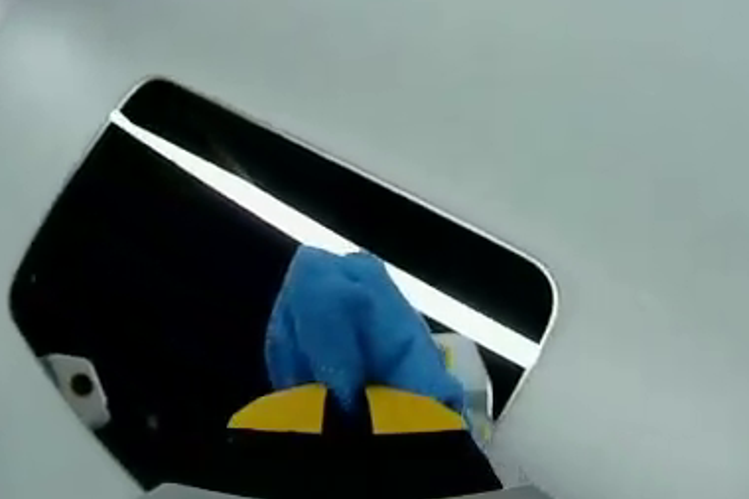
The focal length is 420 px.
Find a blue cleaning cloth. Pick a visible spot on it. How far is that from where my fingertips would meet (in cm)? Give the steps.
Where the fingertips would meet: pixel (365, 369), depth ≈ 12.8 cm
Blue cleaning cloth: pixel (345, 330), depth ≈ 11.4 cm
Forward = object depth − fingertip depth = 11.4 − 12.8 = -1.4 cm
Right of the fingertips ≈ -0.7 cm
Down from the fingertips ≈ -1.8 cm
Distance = √(forward² + right² + down²) = √((-1.4)² + (-0.7)² + (-1.8)²) = 2.4 cm
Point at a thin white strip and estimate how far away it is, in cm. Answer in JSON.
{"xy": [292, 221], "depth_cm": 15.9}
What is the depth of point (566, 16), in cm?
17.3
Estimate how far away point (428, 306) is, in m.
0.14
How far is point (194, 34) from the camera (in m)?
0.22
